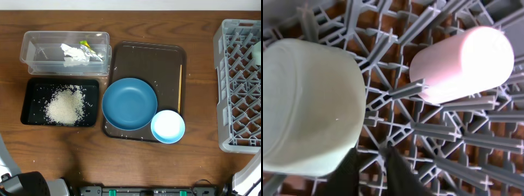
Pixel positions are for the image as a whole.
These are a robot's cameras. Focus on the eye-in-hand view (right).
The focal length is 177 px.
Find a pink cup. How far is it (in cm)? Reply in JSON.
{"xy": [463, 62], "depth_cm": 15.4}
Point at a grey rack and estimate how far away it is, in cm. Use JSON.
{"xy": [468, 137], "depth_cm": 23.4}
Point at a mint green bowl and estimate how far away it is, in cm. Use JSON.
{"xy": [300, 109], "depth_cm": 11.5}
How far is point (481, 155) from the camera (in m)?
0.253
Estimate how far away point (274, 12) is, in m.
0.192
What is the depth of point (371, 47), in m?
0.233
